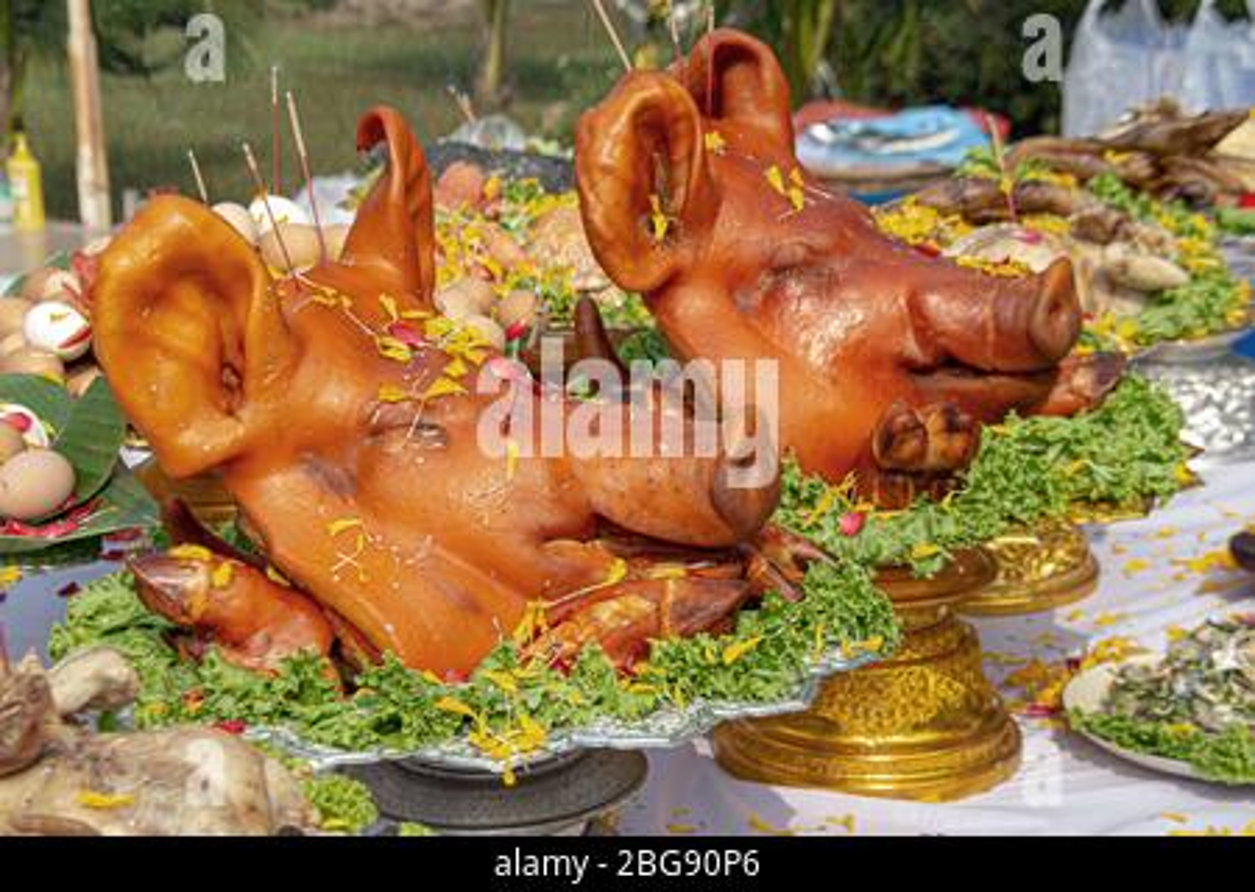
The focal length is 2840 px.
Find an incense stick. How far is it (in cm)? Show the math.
Position in the image: (305, 171)
Endpoints: (288, 93), (324, 260)
Apparent size = sqrt((324 - 288)^2 + (260 - 93)^2) = 171 px
Real size ≈ 9.4 cm
Depth = focal length * real size / apparent size = 2840 * 9.4 / 171 = 156.1 cm
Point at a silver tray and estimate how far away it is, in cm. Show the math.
Position in the image: (581, 737)
Endpoints: (246, 737), (877, 659)
Apparent size = sqrt((877 - 246)^2 + (737 - 659)^2) = 636 px
Real size ≈ 31.7 cm
Depth = focal length * real size / apparent size = 2840 * 31.7 / 636 = 141.6 cm
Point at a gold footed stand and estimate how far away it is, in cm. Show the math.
Position in the image: (896, 709)
Endpoints: (746, 779), (980, 662)
Apparent size = sqrt((980 - 746)^2 + (779 - 662)^2) = 262 px
Real size ≈ 16.3 cm
Depth = focal length * real size / apparent size = 2840 * 16.3 / 262 = 176.7 cm
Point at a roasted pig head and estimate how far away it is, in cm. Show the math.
Position in the image: (386, 450)
Endpoints: (101, 288), (704, 628)
Apparent size = sqrt((704 - 101)^2 + (628 - 288)^2) = 692 px
Real size ≈ 36.6 cm
Depth = focal length * real size / apparent size = 2840 * 36.6 / 692 = 150.2 cm
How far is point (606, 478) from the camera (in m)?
1.50
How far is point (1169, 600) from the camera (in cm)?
207.4
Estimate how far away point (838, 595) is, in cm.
152.4
